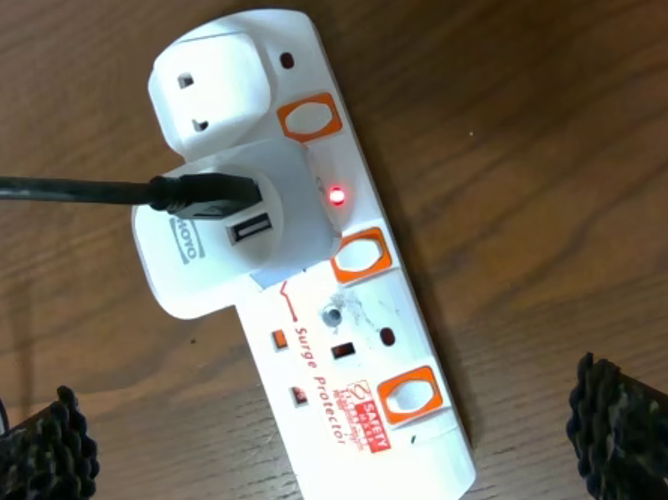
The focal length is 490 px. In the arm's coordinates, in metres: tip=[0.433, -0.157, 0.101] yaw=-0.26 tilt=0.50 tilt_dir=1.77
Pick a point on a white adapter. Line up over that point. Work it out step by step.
White adapter: at (243, 90)
Going straight down, the gripper lands at: (369, 347)
Error right in the picture ≈ -0.046 m
Error up in the picture ≈ 0.094 m
Picture right, in the arm's axes = (cos(yaw), sin(yaw)) = (cos(-0.26), sin(-0.26)) = (0.966, -0.257)
Picture up, in the arm's axes = (-sin(yaw), cos(yaw)) = (0.257, 0.966)
Move = error right · picture right + error up · picture up = -0.046 · (0.966, -0.257) + 0.094 · (0.257, 0.966) = (-0.020, 0.103) m
Goal = tip + move = (0.433, -0.157) + (-0.020, 0.103) = (0.413, -0.054) m
Length of the move = √((-0.020)² + 0.103²) = 0.105 m
Lined up to begin with (within 0.02 m)? 0.105 ≥ 0.02, so no
